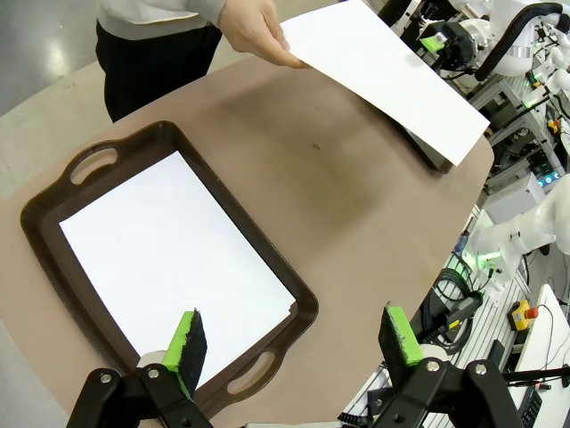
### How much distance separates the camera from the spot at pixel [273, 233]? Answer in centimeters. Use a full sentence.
From the lens, the spot at pixel [273, 233] is about 50.9 centimeters away.

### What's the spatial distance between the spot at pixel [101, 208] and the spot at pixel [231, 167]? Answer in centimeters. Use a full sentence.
As the crow flies, the spot at pixel [101, 208] to the spot at pixel [231, 167] is 21.7 centimeters.

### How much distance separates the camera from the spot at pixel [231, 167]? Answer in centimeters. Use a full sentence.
The camera sees the spot at pixel [231, 167] at a depth of 51.6 centimeters.

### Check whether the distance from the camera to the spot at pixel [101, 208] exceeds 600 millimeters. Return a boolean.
false

